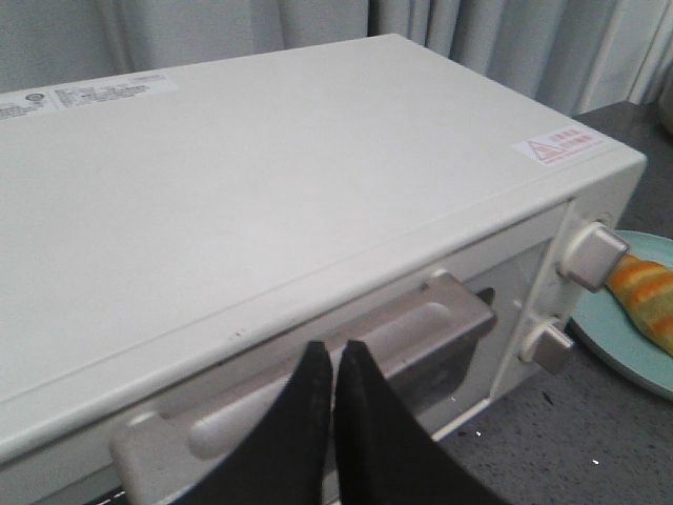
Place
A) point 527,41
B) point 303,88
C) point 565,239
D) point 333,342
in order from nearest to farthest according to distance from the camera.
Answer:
point 333,342 < point 565,239 < point 303,88 < point 527,41

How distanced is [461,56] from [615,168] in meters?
0.378

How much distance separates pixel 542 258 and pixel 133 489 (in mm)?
213

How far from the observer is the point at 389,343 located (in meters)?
0.173

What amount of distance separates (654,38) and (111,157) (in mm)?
810

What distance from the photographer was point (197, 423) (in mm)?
145

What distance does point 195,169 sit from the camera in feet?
0.709

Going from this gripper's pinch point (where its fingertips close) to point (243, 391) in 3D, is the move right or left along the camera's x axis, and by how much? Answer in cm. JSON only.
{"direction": "left", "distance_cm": 2.8}

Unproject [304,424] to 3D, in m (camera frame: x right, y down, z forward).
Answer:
(-0.005, 0.029, 0.078)

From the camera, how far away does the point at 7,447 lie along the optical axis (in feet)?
0.409

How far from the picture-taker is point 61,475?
0.140 metres

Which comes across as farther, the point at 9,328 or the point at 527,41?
the point at 527,41

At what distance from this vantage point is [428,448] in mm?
73

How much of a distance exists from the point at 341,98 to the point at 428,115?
48mm

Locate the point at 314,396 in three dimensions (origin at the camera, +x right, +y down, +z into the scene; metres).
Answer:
(-0.004, 0.027, 0.087)

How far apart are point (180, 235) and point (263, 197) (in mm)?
37

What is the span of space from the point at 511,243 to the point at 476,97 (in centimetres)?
10.6

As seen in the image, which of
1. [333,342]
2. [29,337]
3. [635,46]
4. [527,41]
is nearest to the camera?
[29,337]

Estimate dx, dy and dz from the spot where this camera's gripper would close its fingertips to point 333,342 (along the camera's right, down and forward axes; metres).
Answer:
(-0.001, 0.004, 0.056)

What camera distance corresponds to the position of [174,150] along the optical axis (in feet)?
0.743

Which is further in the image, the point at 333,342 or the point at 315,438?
the point at 333,342

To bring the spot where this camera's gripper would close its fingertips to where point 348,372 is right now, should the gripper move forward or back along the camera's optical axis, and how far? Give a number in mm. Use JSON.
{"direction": "back", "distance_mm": 21}

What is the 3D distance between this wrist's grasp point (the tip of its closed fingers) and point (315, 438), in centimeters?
4.2

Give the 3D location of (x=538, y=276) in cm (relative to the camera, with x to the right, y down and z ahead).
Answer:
(10.6, 2.3, 27.4)

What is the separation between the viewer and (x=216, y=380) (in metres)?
0.156

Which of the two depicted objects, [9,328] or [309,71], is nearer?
[9,328]

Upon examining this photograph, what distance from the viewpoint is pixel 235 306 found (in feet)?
0.523
